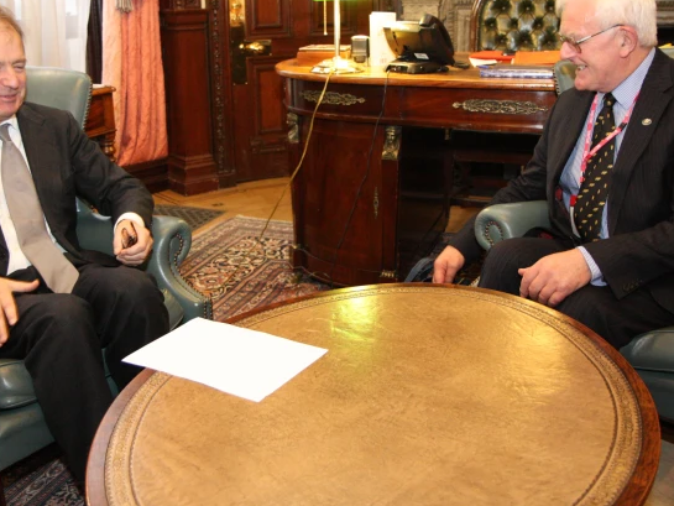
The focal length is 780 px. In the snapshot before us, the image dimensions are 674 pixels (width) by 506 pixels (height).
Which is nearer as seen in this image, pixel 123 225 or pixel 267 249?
pixel 123 225

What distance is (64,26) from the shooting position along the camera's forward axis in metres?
4.12

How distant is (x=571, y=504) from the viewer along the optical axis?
103 centimetres

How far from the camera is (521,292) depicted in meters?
1.92

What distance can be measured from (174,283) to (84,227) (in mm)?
361

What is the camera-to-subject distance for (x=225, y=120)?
4.89m

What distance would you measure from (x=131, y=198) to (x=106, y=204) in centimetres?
11

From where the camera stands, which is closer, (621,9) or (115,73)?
(621,9)

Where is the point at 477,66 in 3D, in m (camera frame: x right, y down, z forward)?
(0.51, -0.68, 2.86)

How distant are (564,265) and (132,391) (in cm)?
106

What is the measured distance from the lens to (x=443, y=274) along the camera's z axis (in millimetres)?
2161

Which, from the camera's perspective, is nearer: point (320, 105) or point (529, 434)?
point (529, 434)

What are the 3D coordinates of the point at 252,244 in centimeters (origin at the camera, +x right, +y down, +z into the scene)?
(-42, -4, 384)

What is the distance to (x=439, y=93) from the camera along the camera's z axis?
2.73m

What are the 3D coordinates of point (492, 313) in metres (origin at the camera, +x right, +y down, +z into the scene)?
(0.32, 0.13, 1.63)

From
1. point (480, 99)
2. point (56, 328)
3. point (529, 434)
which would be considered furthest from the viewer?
point (480, 99)

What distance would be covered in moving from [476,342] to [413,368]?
0.56ft

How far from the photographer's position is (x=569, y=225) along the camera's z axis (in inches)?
84.4

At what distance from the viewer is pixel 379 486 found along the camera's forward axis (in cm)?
105

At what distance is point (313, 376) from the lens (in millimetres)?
1362

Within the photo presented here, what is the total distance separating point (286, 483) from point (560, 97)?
1.57m

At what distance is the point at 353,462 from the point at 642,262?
1043 millimetres

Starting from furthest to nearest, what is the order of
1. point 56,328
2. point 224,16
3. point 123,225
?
point 224,16, point 123,225, point 56,328
